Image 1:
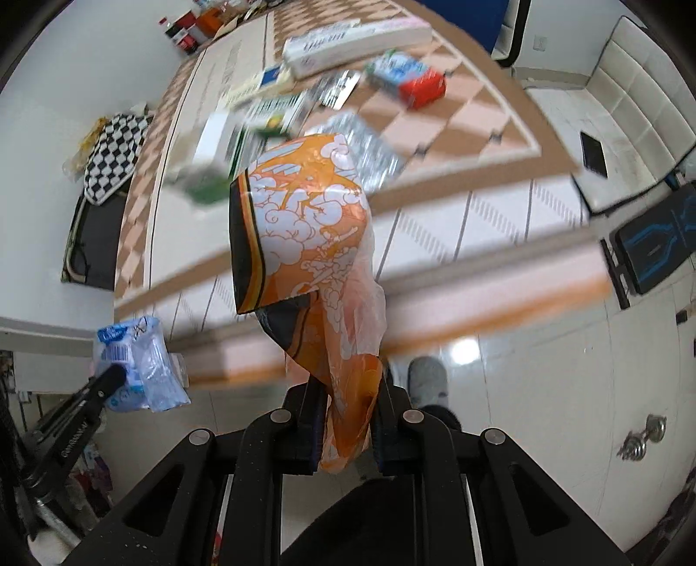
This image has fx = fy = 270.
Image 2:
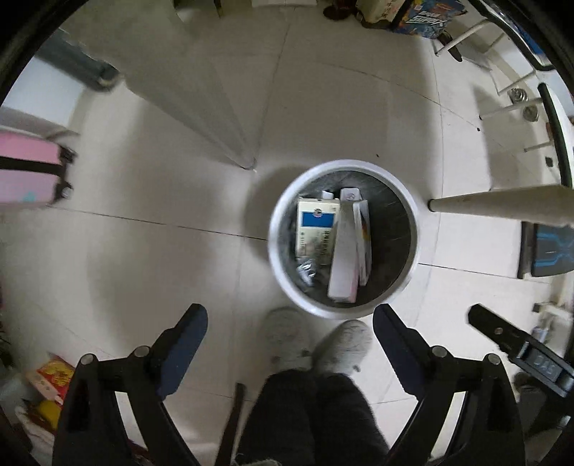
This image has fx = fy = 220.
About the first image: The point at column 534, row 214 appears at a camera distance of 200 millimetres.
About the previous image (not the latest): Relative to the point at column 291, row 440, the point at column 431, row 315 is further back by 147 millimetres.
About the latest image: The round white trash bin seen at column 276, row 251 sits 339 millimetres from the camera.
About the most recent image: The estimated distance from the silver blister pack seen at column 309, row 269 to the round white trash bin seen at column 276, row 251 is 81 millimetres.
